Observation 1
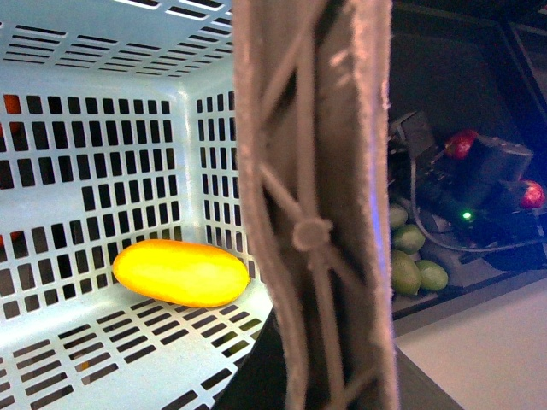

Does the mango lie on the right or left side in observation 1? left
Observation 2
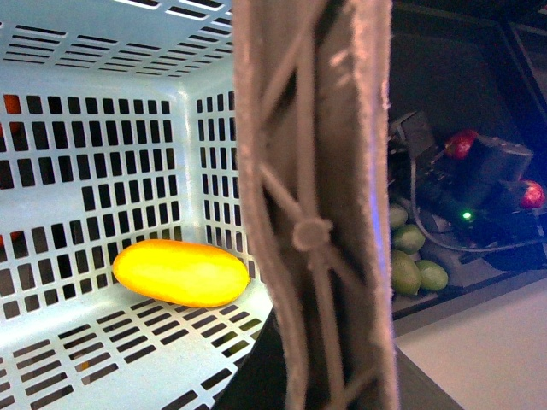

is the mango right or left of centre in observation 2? left
